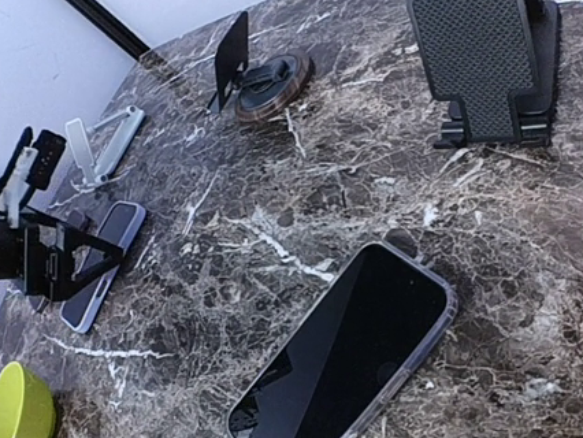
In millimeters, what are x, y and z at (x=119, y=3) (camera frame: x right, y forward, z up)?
(-332, 797, 413)

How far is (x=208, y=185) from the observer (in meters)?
0.44

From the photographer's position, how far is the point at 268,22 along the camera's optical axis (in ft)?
1.83

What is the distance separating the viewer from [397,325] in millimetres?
233

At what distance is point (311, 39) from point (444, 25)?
0.820 feet

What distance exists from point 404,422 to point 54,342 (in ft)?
1.43

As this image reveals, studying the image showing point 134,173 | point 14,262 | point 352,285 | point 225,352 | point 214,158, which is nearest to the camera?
point 352,285

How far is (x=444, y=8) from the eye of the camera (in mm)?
234

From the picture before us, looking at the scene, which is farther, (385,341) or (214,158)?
(214,158)

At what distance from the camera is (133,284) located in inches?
17.16

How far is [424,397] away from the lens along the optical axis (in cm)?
21.3

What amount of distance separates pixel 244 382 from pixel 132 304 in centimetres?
17.8

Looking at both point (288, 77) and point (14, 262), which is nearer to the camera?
point (14, 262)

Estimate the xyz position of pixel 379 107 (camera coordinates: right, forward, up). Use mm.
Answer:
(66, 345, 85)

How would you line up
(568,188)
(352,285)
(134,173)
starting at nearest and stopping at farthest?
1. (568,188)
2. (352,285)
3. (134,173)

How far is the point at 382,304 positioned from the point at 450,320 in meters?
0.04

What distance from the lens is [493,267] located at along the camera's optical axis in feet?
0.74

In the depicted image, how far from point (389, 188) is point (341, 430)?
0.505ft

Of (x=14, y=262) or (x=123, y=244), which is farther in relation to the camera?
(x=123, y=244)

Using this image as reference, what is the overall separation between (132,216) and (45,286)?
0.441 ft

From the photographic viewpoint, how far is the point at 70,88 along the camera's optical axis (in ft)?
2.67

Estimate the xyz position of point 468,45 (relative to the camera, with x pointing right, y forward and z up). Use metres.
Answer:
(0.098, 0.237, 0.097)

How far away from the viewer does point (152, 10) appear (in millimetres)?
785
